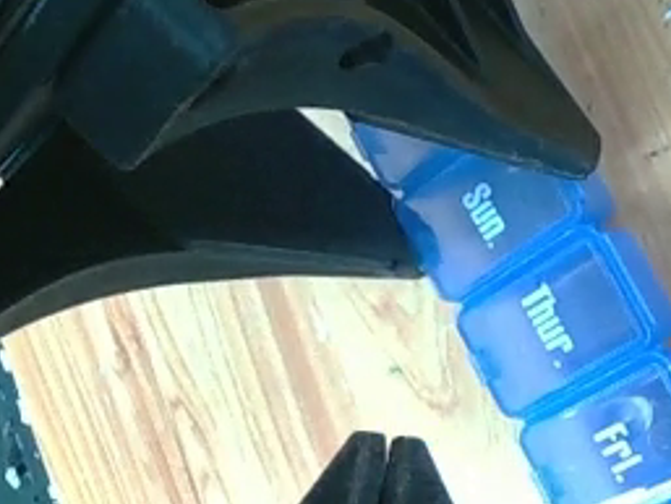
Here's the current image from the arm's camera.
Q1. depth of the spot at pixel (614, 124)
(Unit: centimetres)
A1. 21.7 centimetres

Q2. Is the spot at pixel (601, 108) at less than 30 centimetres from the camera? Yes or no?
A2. Yes

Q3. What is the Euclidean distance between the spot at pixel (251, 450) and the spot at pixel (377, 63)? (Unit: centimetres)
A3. 17.1 centimetres

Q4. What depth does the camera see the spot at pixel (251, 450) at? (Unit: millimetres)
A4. 291 millimetres

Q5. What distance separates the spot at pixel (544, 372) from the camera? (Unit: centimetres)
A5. 20.5 centimetres

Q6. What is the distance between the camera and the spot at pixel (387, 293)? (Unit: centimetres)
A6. 25.8 centimetres

